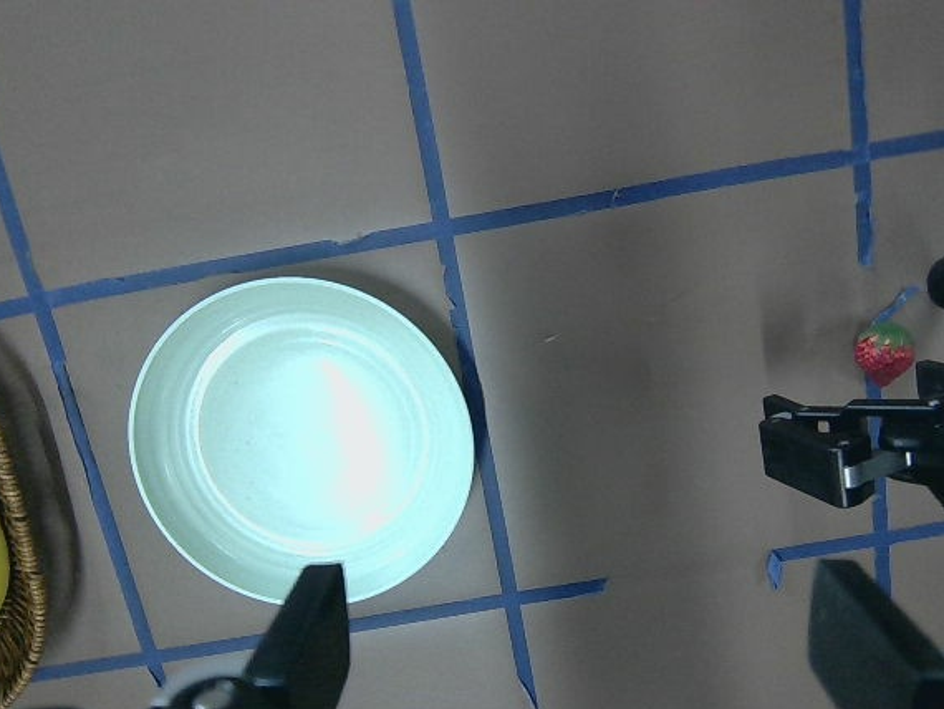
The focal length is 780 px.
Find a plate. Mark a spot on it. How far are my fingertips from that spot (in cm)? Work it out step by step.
Where the fingertips would meet: at (577, 582), depth ≈ 15.9 cm
Plate: at (302, 438), depth ≈ 46.3 cm
Forward = object depth − fingertip depth = 46.3 − 15.9 = 30.4 cm
Right of the fingertips ≈ -14.3 cm
Down from the fingertips ≈ -1.2 cm
Straight-line distance = √(forward² + right² + down²) = √(30.4² + (-14.3)² + (-1.2)²) = 33.6 cm
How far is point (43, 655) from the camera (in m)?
0.503
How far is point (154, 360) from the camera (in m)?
0.432
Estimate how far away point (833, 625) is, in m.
0.136
